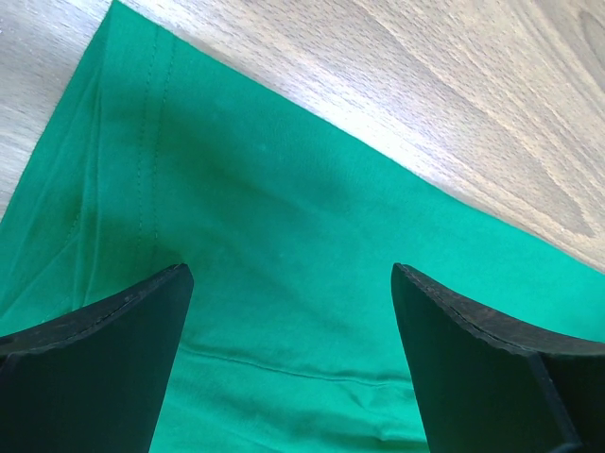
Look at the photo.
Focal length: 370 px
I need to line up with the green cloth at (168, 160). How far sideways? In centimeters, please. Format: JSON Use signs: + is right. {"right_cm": -4.9}
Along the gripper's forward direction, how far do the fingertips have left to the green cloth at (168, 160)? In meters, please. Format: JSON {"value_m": 0.034}
